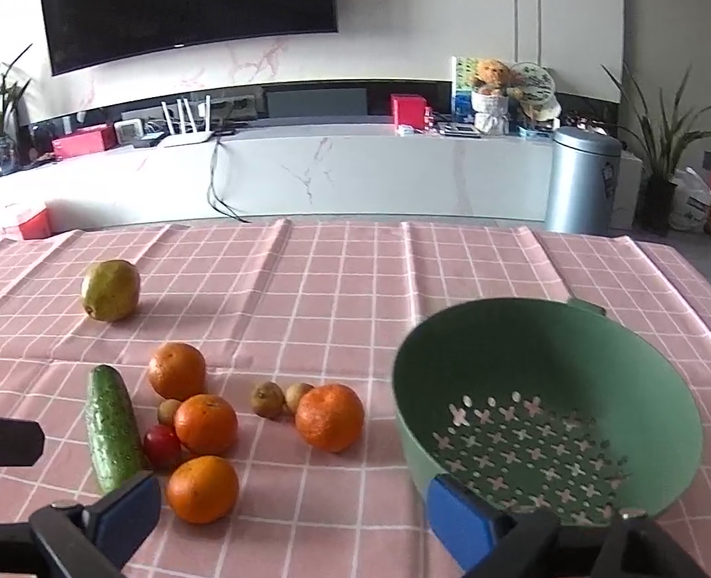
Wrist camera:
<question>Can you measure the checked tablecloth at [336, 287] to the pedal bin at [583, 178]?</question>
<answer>130.4cm</answer>
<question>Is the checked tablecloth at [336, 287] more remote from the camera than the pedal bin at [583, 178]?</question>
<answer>no</answer>
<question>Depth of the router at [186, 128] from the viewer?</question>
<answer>187.4cm</answer>
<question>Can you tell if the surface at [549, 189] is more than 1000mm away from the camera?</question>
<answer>yes</answer>
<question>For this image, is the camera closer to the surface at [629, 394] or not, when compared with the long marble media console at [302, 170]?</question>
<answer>yes</answer>
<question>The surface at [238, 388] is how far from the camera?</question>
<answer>38.0cm</answer>
